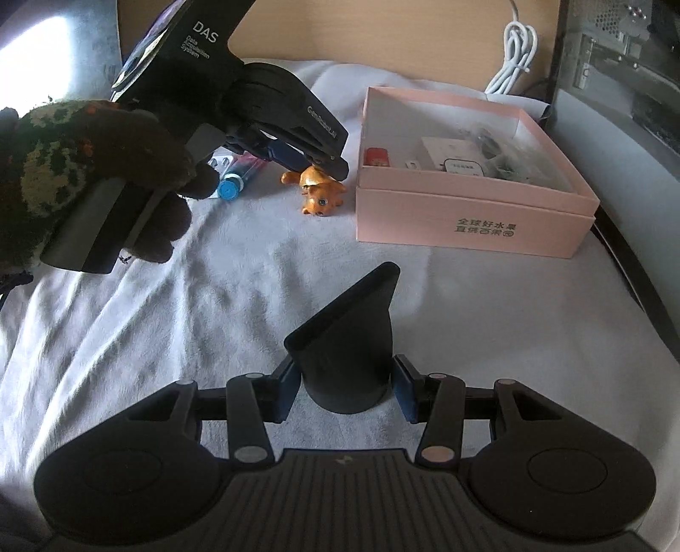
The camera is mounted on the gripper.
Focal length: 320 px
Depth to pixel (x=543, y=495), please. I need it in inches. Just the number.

1.5

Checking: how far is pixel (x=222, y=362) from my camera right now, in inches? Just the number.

7.1

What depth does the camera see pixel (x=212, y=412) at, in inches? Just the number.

3.2

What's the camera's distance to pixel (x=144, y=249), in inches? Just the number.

5.7

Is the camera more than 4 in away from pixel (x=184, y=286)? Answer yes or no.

Yes

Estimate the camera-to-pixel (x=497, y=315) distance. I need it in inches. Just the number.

7.8

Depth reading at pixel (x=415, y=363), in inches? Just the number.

7.0

